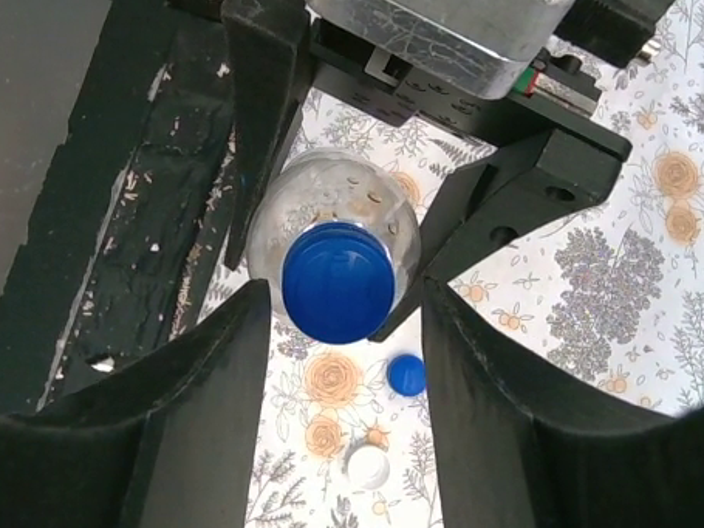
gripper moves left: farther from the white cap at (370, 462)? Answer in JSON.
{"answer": true}

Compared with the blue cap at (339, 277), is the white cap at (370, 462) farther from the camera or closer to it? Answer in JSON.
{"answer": "farther"}

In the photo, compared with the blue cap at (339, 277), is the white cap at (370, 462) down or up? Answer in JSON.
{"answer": "down"}

